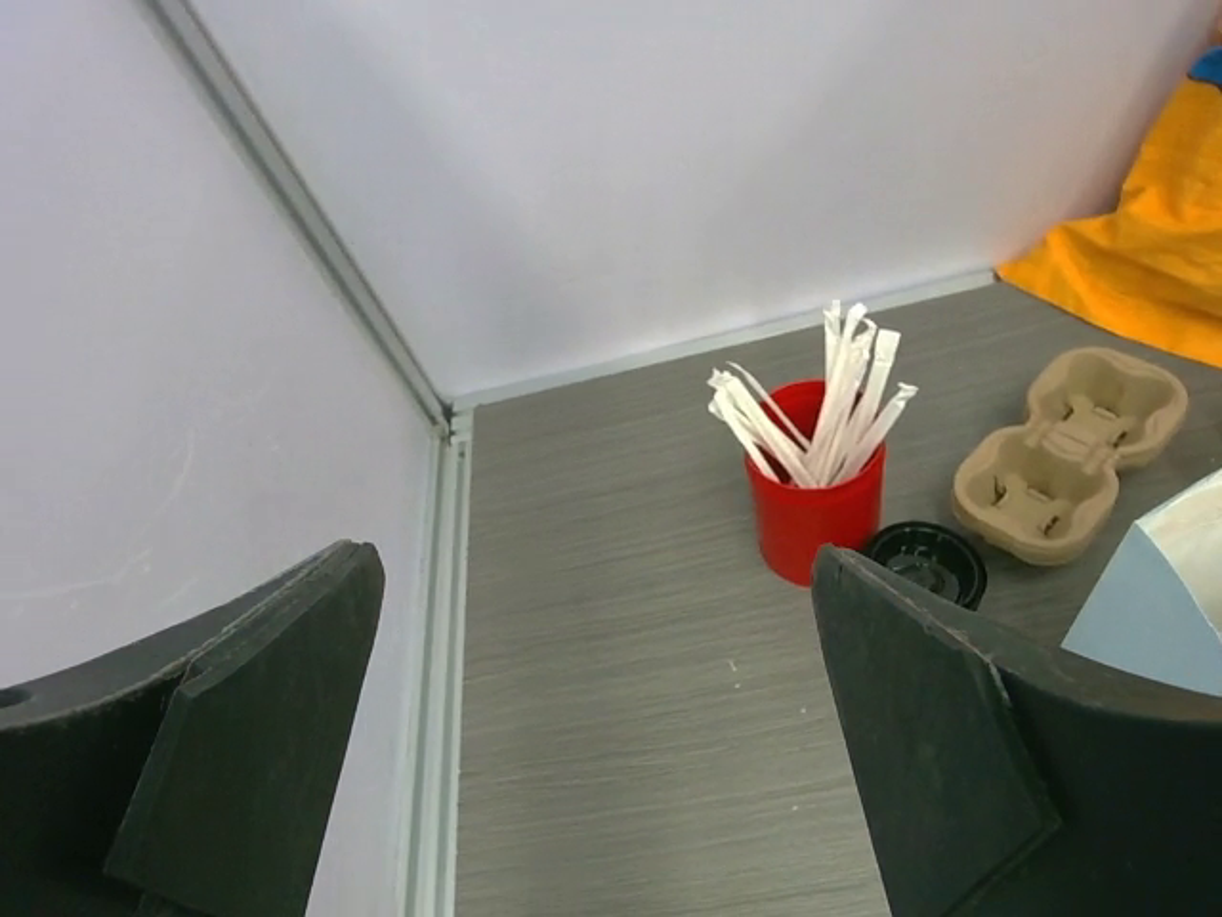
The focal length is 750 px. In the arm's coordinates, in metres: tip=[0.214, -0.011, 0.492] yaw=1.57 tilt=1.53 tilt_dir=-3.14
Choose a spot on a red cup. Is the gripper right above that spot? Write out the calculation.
Red cup: at (799, 520)
Where the gripper would land: (777, 891)
Offset right in the image ≈ 0.057 m
Offset up in the image ≈ 0.233 m
Image right, in the arm's axes = (cos(yaw), sin(yaw)) = (cos(1.57), sin(1.57)) = (0.001, 1.000)
Image up, in the arm's axes = (-sin(yaw), cos(yaw)) = (-1.000, 0.001)
Move = offset right × image right + offset up × image up = 0.057 × (0.001, 1.000) + 0.233 × (-1.000, 0.001) = (-0.233, 0.057) m
New position = tip + move = (0.214, -0.011) + (-0.233, 0.057) = (-0.019, 0.046) m
Distance to move = √((-0.233)² + 0.057²) = 0.240 m
Lined up (within 0.02 m)? 0.240 ≥ 0.02, so no
